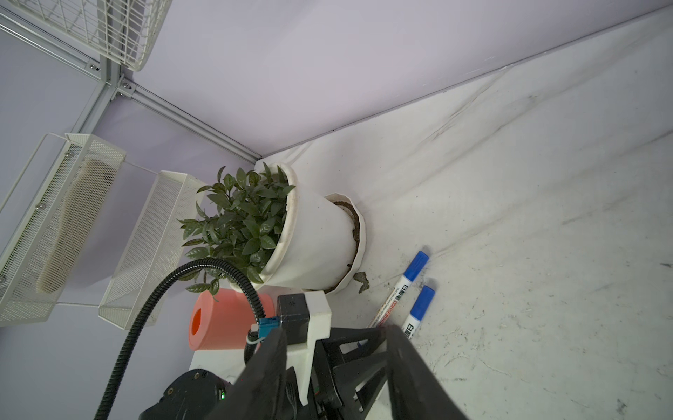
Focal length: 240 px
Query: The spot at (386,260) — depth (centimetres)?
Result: About 32.2 centimetres.
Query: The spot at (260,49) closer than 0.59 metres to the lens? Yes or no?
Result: Yes.
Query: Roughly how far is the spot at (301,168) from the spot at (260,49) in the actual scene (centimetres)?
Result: About 23.6 centimetres.
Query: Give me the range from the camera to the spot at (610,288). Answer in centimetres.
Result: About 17.9 centimetres.
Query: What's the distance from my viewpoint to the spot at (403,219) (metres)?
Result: About 0.325 metres.
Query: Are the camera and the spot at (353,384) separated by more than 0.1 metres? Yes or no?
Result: Yes.
